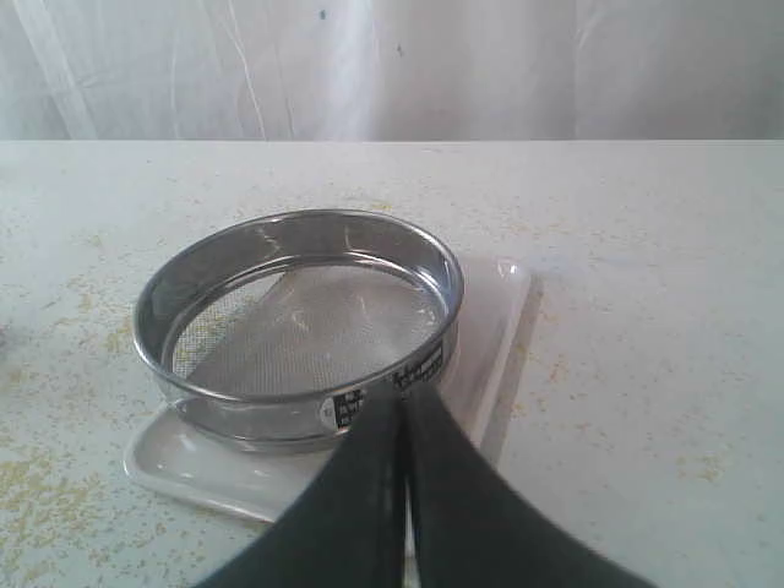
The lateral correction needed for the sieve is to the left.
Along where the gripper points, the separation between its tips and the sieve is 0.297 m.
